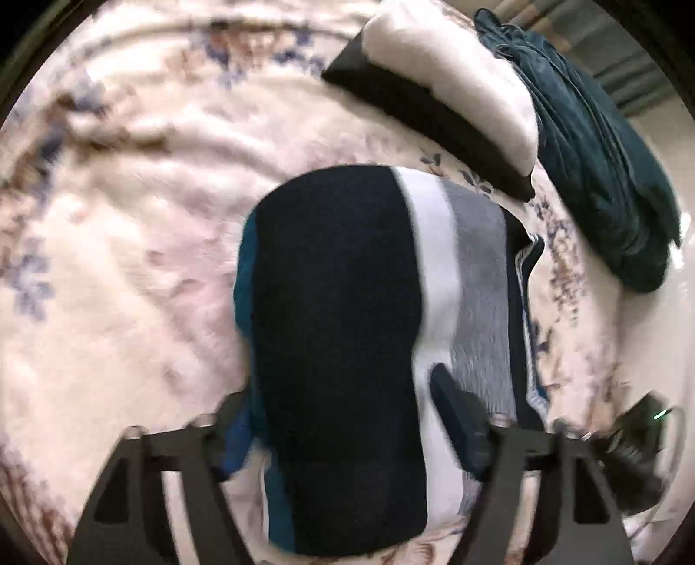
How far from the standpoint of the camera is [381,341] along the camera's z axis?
11.2 cm

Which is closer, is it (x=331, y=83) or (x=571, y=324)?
(x=331, y=83)

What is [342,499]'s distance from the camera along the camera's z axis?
0.287 feet

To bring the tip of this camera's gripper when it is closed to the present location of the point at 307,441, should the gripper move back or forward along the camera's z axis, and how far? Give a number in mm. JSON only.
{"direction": "back", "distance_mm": 33}

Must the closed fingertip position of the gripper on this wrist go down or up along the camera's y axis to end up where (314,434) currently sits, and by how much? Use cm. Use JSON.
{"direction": "down", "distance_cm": 2.3}

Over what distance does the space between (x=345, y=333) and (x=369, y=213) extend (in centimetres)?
5.8

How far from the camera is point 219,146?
0.179 metres

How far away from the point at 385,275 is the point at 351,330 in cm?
2.9

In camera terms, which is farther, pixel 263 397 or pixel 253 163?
pixel 253 163

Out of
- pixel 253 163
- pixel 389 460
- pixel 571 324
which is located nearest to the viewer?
pixel 389 460

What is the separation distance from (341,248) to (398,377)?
2.43 inches

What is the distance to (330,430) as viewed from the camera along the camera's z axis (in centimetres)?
9.8

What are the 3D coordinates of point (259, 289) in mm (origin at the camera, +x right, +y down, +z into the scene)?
(-39, -2, 115)

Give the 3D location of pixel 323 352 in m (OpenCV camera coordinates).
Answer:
(-0.009, 0.024, 0.106)

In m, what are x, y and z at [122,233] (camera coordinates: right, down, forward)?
(-0.167, -0.045, 0.142)

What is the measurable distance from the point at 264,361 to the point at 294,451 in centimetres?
4.1

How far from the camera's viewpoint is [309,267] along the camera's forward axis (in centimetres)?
11.4

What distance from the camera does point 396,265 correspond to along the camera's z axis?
12.2 centimetres

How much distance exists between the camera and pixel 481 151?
0.907 ft

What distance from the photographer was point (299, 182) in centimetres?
12.6

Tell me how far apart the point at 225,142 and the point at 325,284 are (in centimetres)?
16.6

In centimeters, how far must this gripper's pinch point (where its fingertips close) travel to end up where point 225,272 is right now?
10.4

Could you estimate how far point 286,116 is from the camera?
210 mm

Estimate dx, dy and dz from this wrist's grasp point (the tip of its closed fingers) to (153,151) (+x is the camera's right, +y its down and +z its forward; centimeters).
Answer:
(-16.3, -15.5, 2.7)

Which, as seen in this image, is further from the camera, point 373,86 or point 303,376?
point 373,86

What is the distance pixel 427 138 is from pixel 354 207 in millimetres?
223

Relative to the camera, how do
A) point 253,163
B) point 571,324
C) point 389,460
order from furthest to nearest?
1. point 571,324
2. point 253,163
3. point 389,460
